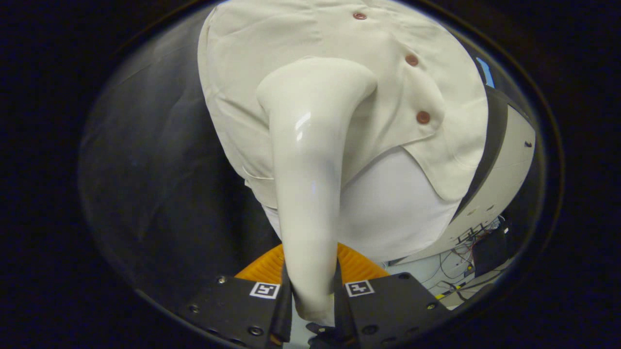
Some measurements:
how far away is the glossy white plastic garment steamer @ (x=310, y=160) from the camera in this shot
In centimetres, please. Approx. 8.6 cm
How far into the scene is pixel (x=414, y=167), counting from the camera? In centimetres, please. Approx. 15.3 cm
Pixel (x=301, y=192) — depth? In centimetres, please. Approx. 8.5 cm
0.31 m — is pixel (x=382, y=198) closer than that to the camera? Yes
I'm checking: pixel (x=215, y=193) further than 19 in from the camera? No
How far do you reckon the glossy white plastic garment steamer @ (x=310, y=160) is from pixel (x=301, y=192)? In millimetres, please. Approx. 21 mm
